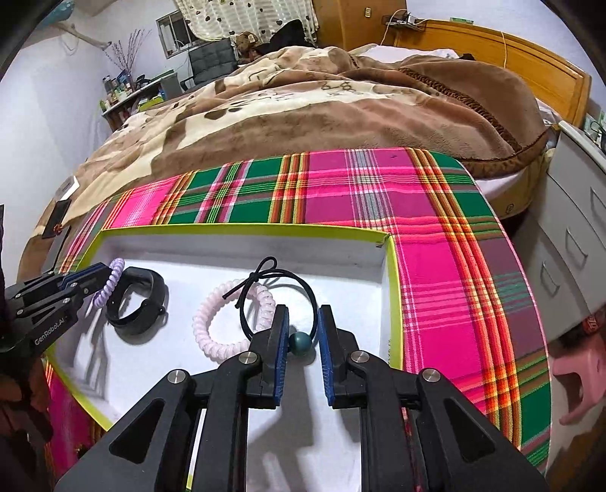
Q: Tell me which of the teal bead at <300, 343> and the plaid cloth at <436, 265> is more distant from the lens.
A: That would be the plaid cloth.
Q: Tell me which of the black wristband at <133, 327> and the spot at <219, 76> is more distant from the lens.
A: That would be the spot at <219, 76>.
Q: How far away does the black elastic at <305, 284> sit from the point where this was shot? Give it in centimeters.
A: Somewhere near 14.3 centimeters.
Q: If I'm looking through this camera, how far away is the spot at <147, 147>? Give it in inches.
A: Around 21.0 inches.
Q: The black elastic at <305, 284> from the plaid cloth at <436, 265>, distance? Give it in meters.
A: Roughly 0.091 meters in a straight line.
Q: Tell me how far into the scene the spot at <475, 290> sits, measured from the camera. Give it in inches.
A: 4.9 inches from the camera.
